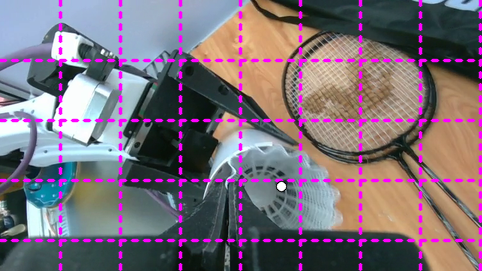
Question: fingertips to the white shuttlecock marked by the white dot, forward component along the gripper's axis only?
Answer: 0.3 inches more.

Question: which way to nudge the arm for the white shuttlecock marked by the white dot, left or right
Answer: I'm going with right.

